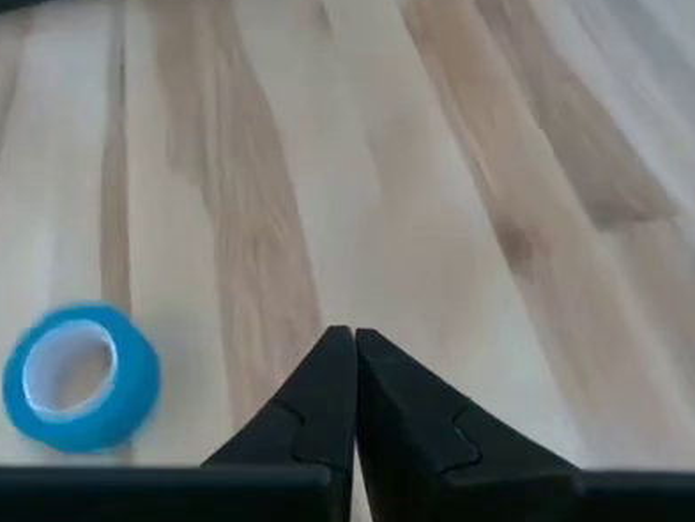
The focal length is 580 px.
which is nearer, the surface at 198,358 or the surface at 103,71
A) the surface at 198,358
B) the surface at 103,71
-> A)
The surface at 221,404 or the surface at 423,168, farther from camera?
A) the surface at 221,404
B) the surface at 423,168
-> B)
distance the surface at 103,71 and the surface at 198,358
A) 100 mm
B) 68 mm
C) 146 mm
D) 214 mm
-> D)
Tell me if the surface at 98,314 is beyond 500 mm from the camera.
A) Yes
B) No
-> B)
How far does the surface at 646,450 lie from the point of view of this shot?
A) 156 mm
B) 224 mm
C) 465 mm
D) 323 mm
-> B)
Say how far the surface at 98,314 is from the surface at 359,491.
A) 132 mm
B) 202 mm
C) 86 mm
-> A)
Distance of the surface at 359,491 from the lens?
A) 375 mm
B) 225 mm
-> B)
